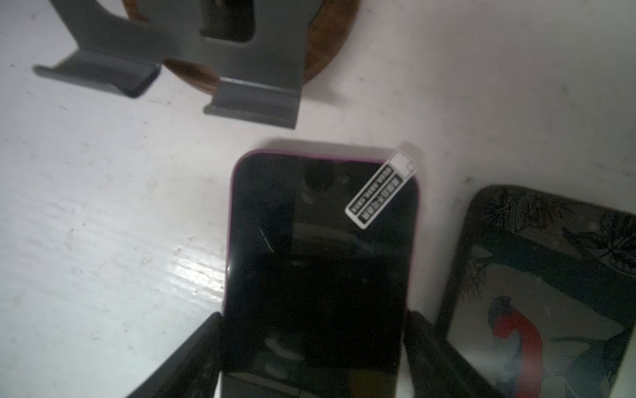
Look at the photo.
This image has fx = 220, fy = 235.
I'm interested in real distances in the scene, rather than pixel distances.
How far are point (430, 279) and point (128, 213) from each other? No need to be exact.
Straight line: 13 cm.
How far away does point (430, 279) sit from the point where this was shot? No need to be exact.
About 10 cm from the camera.
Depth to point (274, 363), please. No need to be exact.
Maybe 9 cm.
